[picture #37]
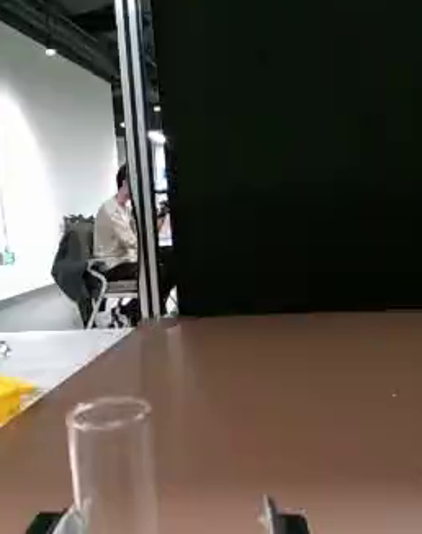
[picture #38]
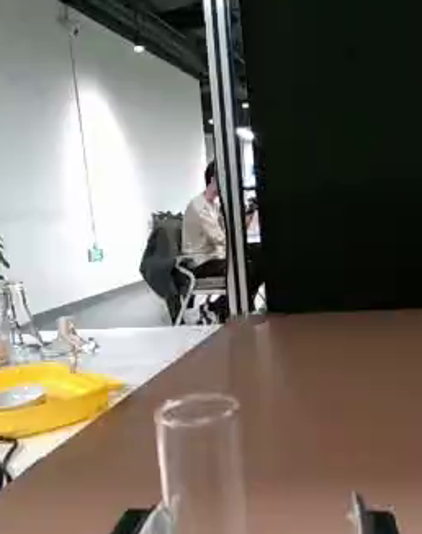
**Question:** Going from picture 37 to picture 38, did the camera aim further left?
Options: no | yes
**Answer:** yes

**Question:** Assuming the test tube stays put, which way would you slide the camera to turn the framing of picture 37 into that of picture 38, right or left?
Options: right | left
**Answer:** left

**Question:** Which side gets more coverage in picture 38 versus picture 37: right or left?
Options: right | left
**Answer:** left

